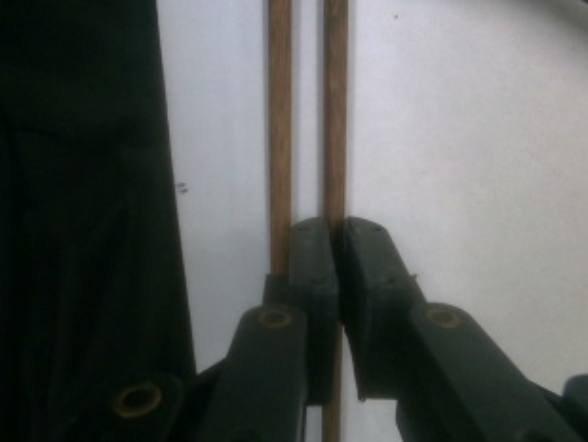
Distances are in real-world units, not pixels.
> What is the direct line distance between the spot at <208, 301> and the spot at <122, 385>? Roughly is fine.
~5 centimeters
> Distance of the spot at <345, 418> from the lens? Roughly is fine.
~10 centimeters
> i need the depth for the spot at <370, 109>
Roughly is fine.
~11 centimeters
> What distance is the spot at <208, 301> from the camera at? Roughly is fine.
~11 centimeters
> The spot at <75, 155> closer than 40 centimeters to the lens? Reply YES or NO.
YES
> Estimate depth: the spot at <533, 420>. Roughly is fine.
~5 centimeters
